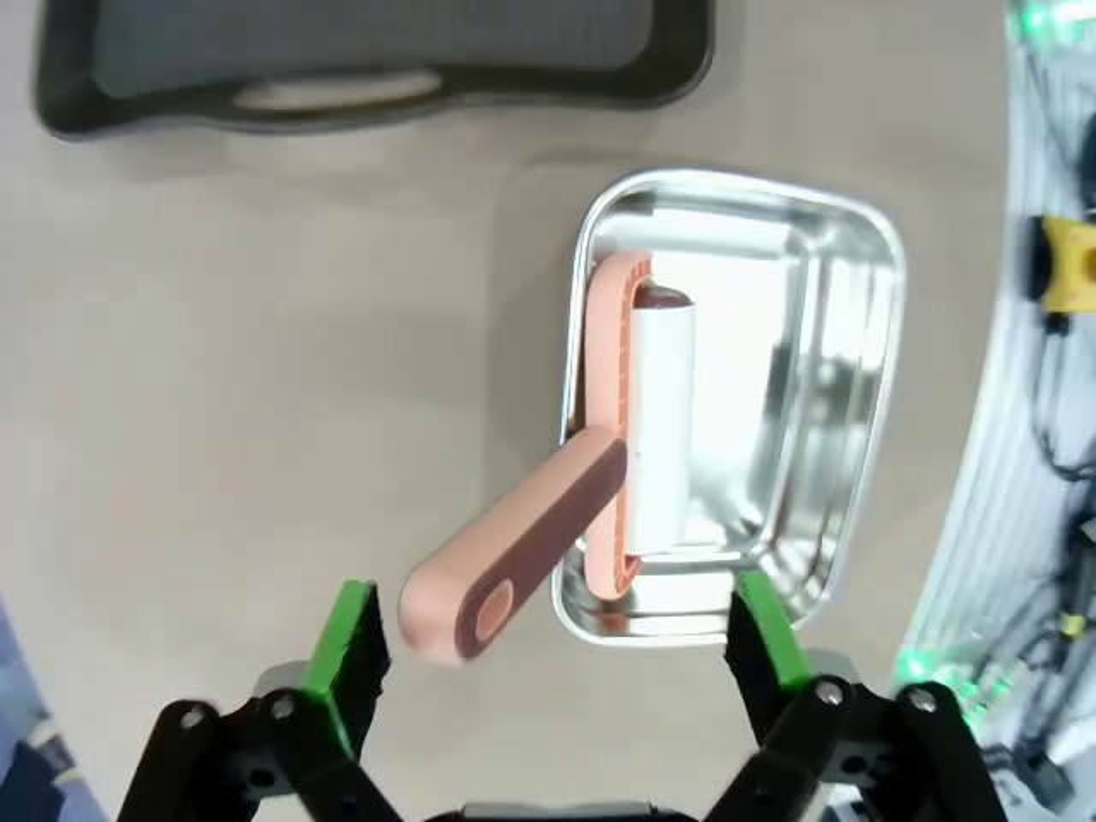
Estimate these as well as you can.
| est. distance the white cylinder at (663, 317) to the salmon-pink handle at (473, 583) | 11.9cm |
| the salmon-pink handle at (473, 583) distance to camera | 13.4cm |
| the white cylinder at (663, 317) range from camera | 21.1cm |
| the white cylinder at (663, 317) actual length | 10.2cm |
